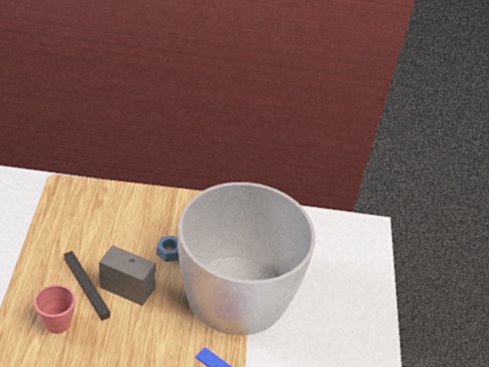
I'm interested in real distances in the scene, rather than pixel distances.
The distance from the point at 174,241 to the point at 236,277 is 100 millimeters.
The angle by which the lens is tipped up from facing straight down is 47°.
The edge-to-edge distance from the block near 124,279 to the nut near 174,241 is 47 millimeters.
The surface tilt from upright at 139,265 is 89°.
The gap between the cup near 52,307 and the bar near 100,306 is 31 millimeters.
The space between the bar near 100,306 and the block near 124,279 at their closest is 9 millimeters.
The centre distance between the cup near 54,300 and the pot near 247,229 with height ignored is 237 millimeters.
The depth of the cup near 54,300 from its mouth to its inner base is 46 millimeters.
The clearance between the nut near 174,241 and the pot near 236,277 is 25 millimeters.
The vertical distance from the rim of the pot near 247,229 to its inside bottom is 124 millimeters.
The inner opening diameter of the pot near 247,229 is 159 millimeters.
